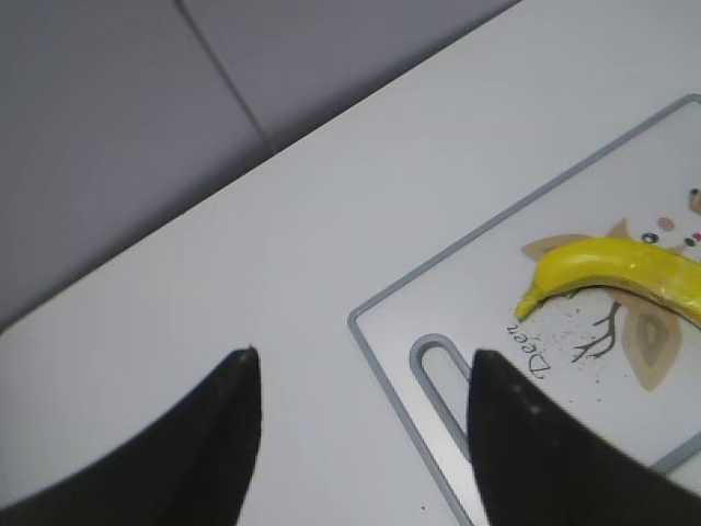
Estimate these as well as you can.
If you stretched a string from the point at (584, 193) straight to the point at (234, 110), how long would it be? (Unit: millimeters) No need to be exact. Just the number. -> 354
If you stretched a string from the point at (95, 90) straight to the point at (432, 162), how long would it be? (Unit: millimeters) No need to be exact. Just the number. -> 317
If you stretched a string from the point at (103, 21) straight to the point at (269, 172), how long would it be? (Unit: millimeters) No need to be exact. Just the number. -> 219
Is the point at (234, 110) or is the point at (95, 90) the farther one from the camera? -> point at (234, 110)
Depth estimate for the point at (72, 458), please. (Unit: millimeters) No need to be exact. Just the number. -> 532
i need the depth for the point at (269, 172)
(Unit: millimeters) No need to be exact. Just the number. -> 605
